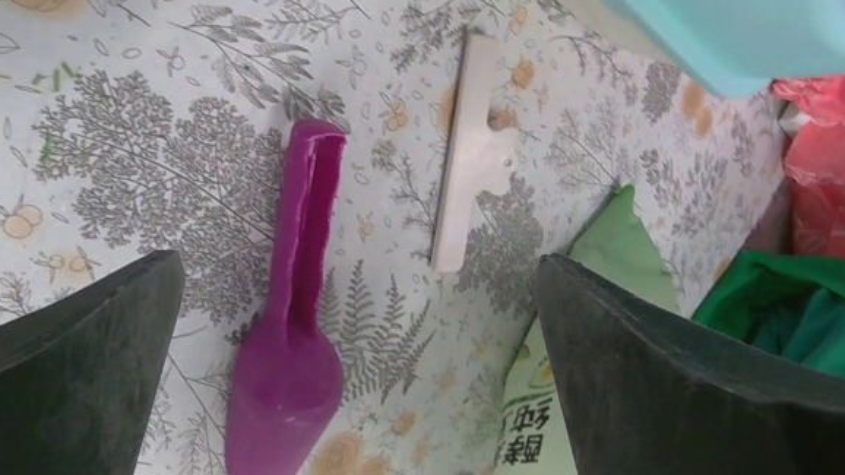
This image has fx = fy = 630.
gap between jaw tips and the purple scoop at (285,396)?
=> 18.8 cm from the fingertips.
